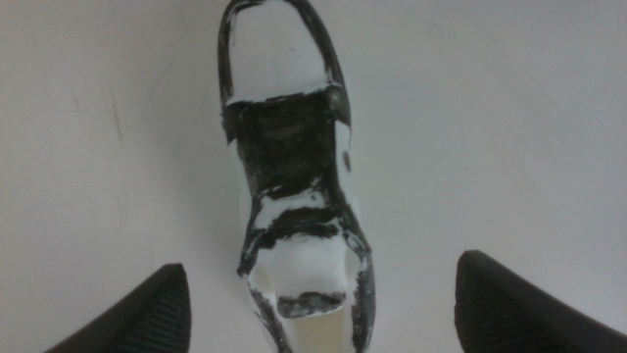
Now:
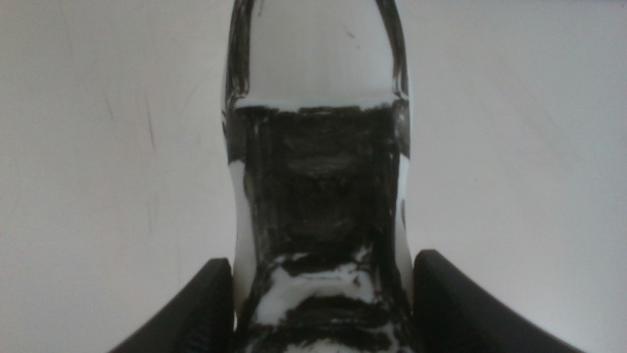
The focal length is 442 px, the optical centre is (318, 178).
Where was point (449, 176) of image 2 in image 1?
[436, 165]
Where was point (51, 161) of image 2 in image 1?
[21, 156]
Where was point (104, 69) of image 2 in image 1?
[68, 60]
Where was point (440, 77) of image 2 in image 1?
[424, 57]
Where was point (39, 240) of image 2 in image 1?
[14, 235]
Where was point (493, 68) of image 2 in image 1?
[484, 44]
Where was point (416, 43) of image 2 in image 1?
[397, 20]
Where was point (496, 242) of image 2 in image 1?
[491, 238]
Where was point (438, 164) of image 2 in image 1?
[423, 152]
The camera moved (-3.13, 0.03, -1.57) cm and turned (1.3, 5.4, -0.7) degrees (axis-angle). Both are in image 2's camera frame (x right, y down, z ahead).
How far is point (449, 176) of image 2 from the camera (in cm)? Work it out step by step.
Match in image 1: (436, 165)
Lens distortion: small
Without the rotation = (436, 165) rotated by (-1.3, -5.4, 0.7) degrees = (392, 176)
Shift in x = 392 - 449 = -57 px
Pixels from centre = 392 - 318 = 74 px
Depth = (focal length × move right - pixels from centre × move ahead) / shift = (442 × (-3.13) - 74 × (-1.57)) / (-57) = (-1383.46 - (-116.18)) / (-57) = -1267.28 / (-57) = 22.2 cm
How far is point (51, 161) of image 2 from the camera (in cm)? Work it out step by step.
Match in image 1: (21, 156)
Lens distortion: small
Without the rotation = (21, 156) rotated by (-1.3, -5.4, 0.7) degrees = (-43, 161)
Shift in x = -43 - 51 = -94 px
Pixels from centre = -43 - 318 = -361 px
Depth = (focal length × move right - pixels from centre × move ahead) / shift = (442 × (-3.13) - (-361) × (-1.57)) / (-94) = (-1383.46 - 566.77) / (-94) = -1950.23 / (-94) = 20.7 cm
